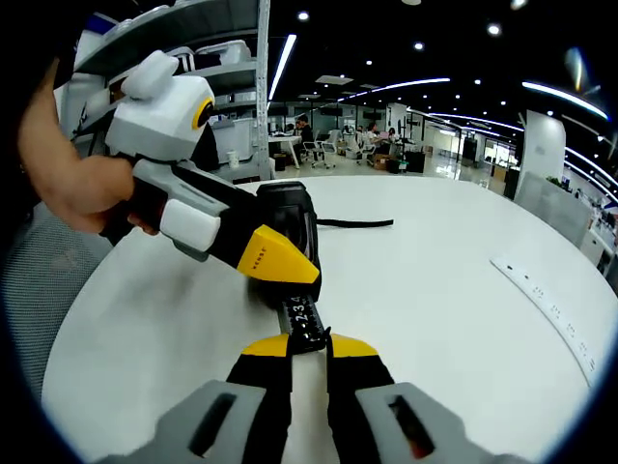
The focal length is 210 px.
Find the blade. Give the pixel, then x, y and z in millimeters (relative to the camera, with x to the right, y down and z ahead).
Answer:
(300, 317), at (-9, 53, 131)

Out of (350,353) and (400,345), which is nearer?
(350,353)

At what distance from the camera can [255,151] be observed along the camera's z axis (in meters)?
1.078

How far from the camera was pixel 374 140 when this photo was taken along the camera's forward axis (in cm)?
449.5

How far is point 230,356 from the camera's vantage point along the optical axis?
4.52 inches

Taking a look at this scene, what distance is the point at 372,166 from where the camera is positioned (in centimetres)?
449.9

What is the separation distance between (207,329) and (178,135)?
5.54 inches

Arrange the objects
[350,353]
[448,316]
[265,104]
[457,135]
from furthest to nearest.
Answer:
[457,135] > [265,104] > [448,316] > [350,353]

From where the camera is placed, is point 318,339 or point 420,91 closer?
point 318,339

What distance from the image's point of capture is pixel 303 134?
4427mm

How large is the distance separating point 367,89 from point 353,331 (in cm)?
651.8

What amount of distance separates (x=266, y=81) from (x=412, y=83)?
5.211 m

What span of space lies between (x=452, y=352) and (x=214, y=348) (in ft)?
0.566

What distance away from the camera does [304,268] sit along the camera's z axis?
0.414ft

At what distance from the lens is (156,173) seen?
0.095m

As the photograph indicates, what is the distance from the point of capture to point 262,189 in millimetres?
147

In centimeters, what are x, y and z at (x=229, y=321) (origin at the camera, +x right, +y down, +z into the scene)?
(-6.5, 6.4, 14.1)

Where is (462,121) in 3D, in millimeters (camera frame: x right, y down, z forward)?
(4610, -3675, 4280)
